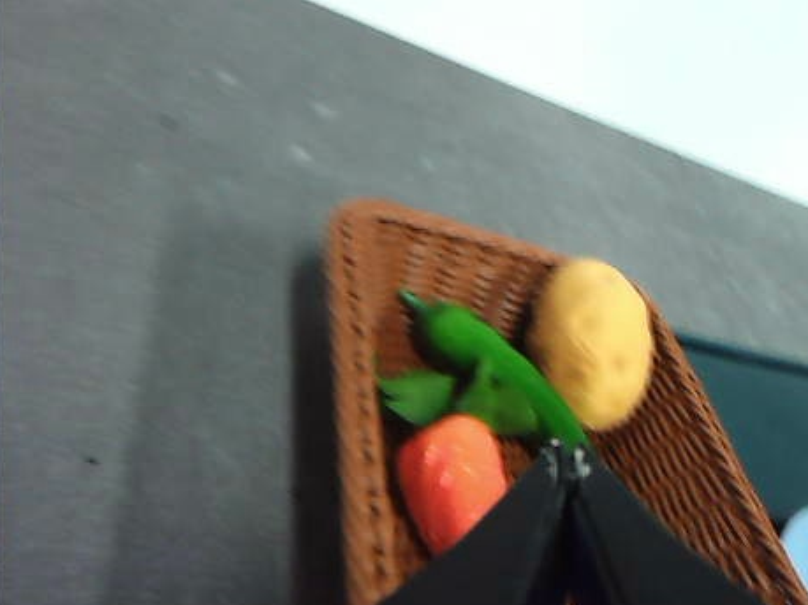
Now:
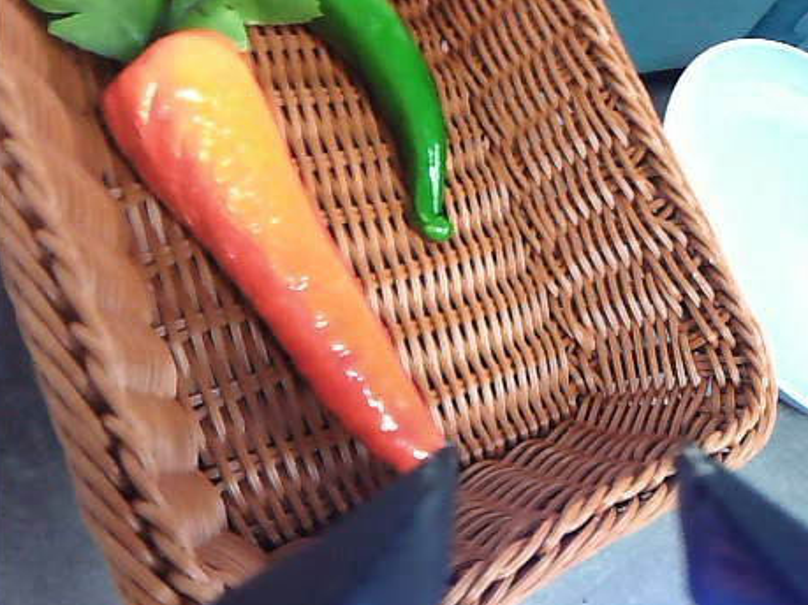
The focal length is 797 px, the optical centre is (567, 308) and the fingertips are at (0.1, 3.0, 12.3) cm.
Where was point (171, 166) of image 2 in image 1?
[434, 491]
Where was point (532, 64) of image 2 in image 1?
[675, 484]
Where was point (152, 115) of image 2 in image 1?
[431, 456]
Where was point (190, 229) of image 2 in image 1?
[430, 544]
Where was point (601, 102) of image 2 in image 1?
[727, 512]
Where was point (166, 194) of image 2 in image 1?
[422, 516]
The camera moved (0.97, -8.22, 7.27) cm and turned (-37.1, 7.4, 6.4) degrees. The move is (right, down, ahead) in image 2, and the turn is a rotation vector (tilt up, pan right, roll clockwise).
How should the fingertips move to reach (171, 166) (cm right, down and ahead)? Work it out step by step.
In image 1: (434, 491)
Lens distortion: small
With the camera's turn undone = (434, 491) rotated by (37.1, -7.4, -6.4) degrees = (302, -29)
Parallax in y = -29 - 166 = -195 px
Pixels from centre = -29 - 308 = -337 px
Depth = (focal length · move down - pixels from centre · move ahead) / parallax = (797 · (-8.22) - (-337) · 7.27) / (-195) = (-6551.34 - (-2449.99)) / (-195) = -4101.35 / (-195) = 21.0 cm
Right of the camera = (x - centre x) · depth / focal length = (171 - 567) · 21.0 / 797 = -10.4 cm
Down from the camera = (y - centre y) · depth / focal length = (166 - 308) · 21.0 / 797 = -3.7 cm
From the fingertips = (right, down, depth) - fingertips = (-10.4, -3.7, 21.0) - (0.1, 3.0, 12.3) = (-10.5, -6.7, 8.7) cm
Between the fingers? no
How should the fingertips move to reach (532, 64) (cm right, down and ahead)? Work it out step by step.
In image 1: (675, 484)
Lens distortion: small
With the camera's turn undone = (675, 484) rotated by (37.1, -7.4, -6.4) degrees = (561, -65)
Parallax in y = -65 - 64 = -129 px
Pixels from centre = -65 - 308 = -373 px
Depth = (focal length · move down - pixels from centre · move ahead) / parallax = (797 · (-8.22) - (-373) · 7.27) / (-129) = (-6551.34 - (-2711.71)) / (-129) = -3839.63 / (-129) = 29.8 cm
Right of the camera = (x - centre x) · depth / focal length = (532 - 567) · 29.8 / 797 = -1.3 cm
Down from the camera = (y - centre y) · depth / focal length = (64 - 308) · 29.8 / 797 = -9.1 cm
From the fingertips = (right, down, depth) - fingertips = (-1.3, -9.1, 29.8) - (0.1, 3.0, 12.3) = (-1.4, -12.1, 17.5) cm
Between the fingers? no
